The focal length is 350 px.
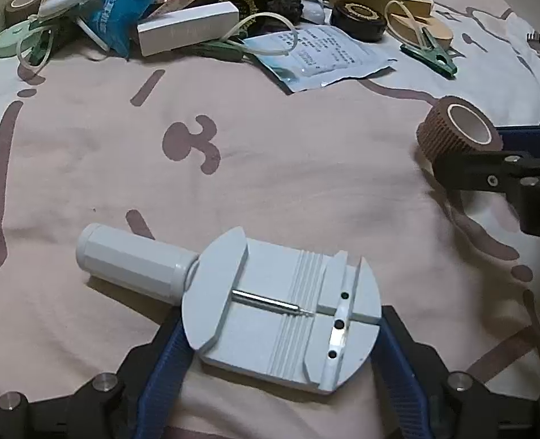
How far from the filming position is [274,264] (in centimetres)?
10.5

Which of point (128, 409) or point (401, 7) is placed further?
point (401, 7)

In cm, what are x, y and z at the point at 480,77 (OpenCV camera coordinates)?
(18.0, -12.2, 24.2)

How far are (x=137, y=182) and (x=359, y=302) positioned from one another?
101 mm

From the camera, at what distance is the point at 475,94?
224mm

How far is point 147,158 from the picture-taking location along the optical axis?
0.147 meters

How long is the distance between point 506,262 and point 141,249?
0.529 feet

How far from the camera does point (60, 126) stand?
15.1 cm

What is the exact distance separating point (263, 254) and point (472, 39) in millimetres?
340

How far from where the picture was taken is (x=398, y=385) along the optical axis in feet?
0.261

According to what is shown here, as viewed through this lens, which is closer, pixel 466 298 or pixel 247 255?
pixel 247 255

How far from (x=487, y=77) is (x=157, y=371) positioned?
319 millimetres

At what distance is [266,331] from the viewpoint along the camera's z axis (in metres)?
0.095

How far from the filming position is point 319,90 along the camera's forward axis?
0.187 metres

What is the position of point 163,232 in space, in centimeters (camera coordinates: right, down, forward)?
(-4.1, 0.5, 13.0)

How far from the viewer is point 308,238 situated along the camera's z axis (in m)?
0.137

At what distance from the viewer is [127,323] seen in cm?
11.0

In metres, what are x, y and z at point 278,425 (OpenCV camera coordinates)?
(0.003, 0.066, 0.098)

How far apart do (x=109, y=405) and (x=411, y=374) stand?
7.0 cm

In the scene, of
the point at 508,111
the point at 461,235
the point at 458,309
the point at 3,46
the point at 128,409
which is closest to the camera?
the point at 128,409

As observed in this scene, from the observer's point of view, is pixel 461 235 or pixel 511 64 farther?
pixel 511 64

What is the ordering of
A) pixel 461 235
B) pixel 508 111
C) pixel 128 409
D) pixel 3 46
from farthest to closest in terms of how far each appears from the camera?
pixel 508 111, pixel 3 46, pixel 461 235, pixel 128 409

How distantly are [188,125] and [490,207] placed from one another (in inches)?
6.38
